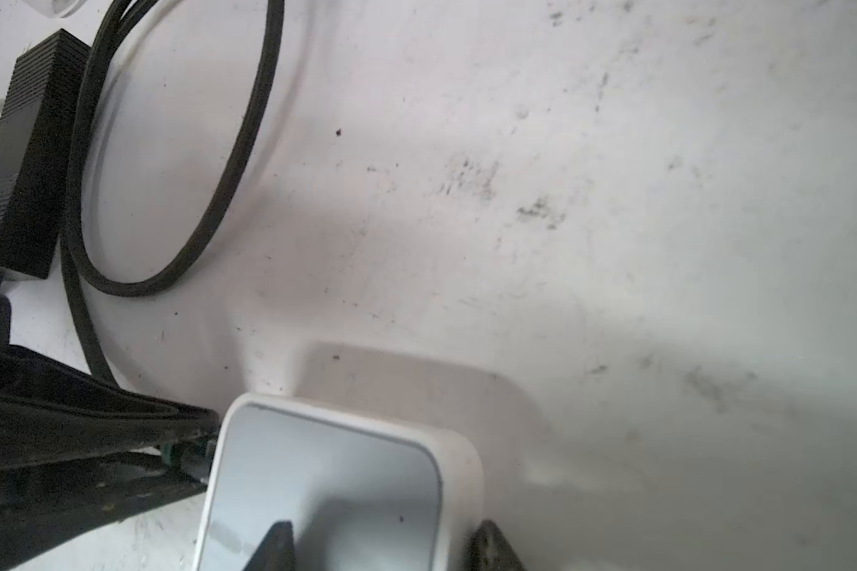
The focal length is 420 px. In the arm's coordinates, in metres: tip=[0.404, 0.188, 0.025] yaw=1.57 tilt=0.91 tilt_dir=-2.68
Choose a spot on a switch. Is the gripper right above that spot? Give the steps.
Switch: pixel (330, 486)
Going straight down, the gripper lands at: (379, 544)
Error right in the picture ~ -0.008 m
Error up in the picture ~ 0.012 m
Picture right, in the arm's axes = (cos(yaw), sin(yaw)) = (cos(1.57), sin(1.57)) = (0.001, 1.000)
Picture up, in the arm's axes = (-sin(yaw), cos(yaw)) = (-1.000, 0.001)
Move = error right * picture right + error up * picture up = -0.008 * (0.001, 1.000) + 0.012 * (-1.000, 0.001) = (-0.012, -0.008) m
Target = tip + move = (0.404, 0.188) + (-0.012, -0.008) = (0.392, 0.180) m
Distance to move = sqrt((-0.012)**2 + (-0.008)**2) = 0.014 m
Lined up (within 0.02 m)? 0.014 < 0.02, so yes
